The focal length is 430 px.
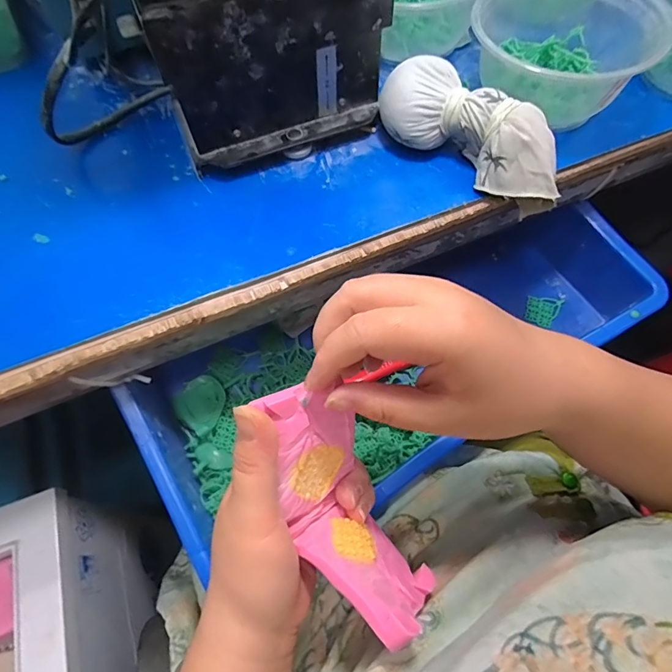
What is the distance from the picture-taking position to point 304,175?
336 mm

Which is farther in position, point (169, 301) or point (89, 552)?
point (89, 552)

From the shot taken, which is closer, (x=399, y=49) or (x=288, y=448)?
(x=288, y=448)

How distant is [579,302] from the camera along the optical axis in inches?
17.10

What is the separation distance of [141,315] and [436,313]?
0.199 meters

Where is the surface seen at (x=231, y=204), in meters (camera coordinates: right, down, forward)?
(-0.078, -0.098, 0.322)

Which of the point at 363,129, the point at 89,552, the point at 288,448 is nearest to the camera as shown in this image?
the point at 288,448

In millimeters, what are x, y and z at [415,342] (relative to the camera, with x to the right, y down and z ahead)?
(32, 3, 175)

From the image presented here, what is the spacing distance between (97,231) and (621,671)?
0.377 meters

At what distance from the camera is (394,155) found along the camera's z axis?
0.340 metres

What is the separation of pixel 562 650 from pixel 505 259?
0.366 metres

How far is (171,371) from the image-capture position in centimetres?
40.7

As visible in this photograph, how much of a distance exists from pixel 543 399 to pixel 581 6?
0.366 meters

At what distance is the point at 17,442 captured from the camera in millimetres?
884

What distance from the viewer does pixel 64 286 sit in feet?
0.985

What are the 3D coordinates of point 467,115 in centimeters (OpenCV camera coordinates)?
(9.2, -15.4, 30.3)

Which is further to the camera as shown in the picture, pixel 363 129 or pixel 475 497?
pixel 363 129

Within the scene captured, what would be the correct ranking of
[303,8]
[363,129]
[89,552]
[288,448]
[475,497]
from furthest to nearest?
[89,552] > [363,129] > [475,497] > [303,8] > [288,448]

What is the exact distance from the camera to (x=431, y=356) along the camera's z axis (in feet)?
0.578

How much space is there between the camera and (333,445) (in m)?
0.230

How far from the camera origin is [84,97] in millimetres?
390

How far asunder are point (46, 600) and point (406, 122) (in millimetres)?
464

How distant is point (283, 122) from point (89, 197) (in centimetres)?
16.1
